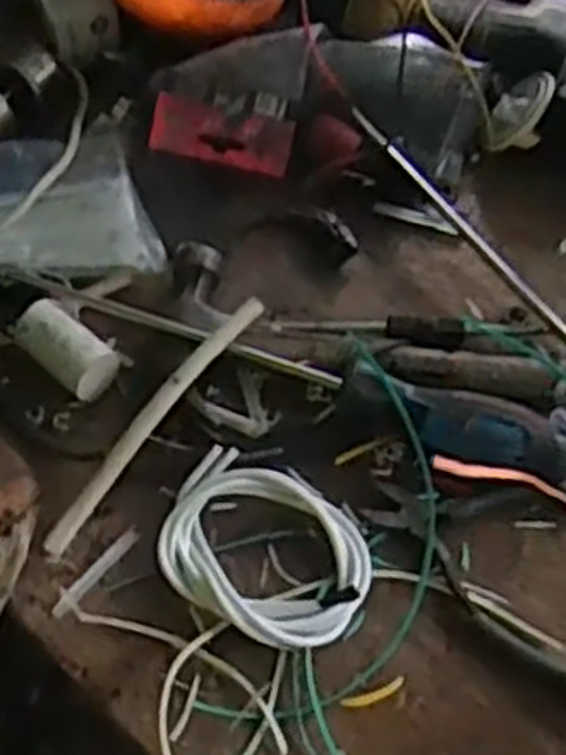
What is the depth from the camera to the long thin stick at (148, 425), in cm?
51.9
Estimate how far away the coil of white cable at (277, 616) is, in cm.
49.3
